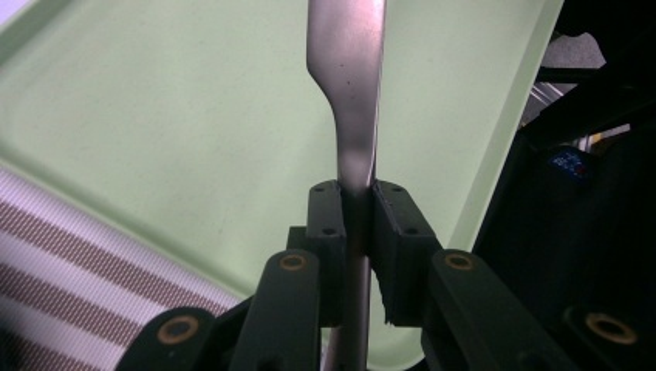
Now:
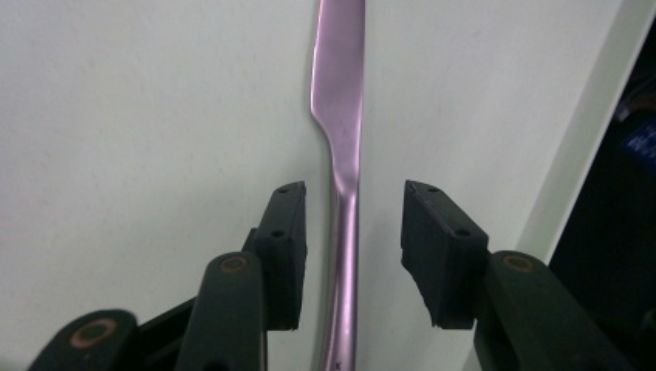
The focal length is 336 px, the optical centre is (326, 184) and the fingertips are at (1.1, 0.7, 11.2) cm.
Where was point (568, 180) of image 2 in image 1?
[493, 167]
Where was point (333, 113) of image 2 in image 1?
[338, 71]
